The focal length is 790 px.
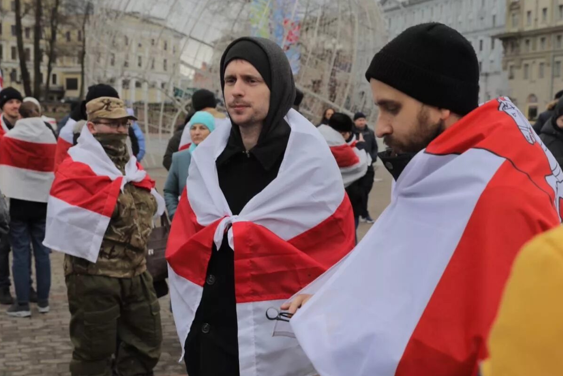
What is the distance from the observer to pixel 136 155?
33.2 feet

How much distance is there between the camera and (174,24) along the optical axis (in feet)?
67.0

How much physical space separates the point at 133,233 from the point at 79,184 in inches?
18.1

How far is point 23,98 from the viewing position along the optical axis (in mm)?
10840

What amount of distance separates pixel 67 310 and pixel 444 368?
6985mm

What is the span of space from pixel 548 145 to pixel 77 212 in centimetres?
451

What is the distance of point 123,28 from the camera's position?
2076cm

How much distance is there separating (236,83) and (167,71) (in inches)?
713

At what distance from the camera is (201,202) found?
3.27 meters

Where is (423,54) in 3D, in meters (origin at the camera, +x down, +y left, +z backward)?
(-0.38, -0.41, -2.26)

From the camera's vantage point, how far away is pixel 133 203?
16.9 ft

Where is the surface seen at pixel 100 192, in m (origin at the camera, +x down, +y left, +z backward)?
(0.03, 1.12, -4.93)

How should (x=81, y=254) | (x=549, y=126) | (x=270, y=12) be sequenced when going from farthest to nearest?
(x=270, y=12) → (x=549, y=126) → (x=81, y=254)

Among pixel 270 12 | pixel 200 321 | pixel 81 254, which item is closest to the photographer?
pixel 200 321

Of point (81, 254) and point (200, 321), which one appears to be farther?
point (81, 254)

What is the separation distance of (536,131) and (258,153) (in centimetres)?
735

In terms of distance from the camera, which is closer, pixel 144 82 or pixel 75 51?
pixel 144 82

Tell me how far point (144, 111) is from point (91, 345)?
17.5m

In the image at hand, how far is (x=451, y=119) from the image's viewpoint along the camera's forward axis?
2276 mm

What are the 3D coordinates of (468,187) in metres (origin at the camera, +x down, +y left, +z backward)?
(0.00, -0.47, -1.97)

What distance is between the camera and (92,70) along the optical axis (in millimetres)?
21856

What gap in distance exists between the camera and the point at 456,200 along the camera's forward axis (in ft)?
6.49

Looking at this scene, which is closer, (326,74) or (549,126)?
(549,126)
